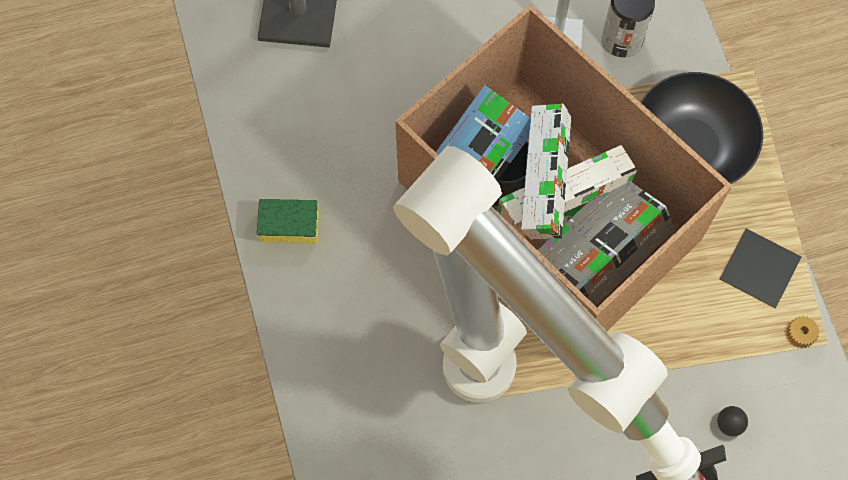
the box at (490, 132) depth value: 1.88 metres.
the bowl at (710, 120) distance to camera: 2.08 metres.
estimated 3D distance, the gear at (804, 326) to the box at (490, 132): 0.54 metres.
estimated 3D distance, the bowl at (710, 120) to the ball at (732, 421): 0.47 metres.
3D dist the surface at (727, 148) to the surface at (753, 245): 0.16 metres.
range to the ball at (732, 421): 1.89 metres.
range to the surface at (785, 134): 2.83 metres.
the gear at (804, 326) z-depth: 1.96 metres.
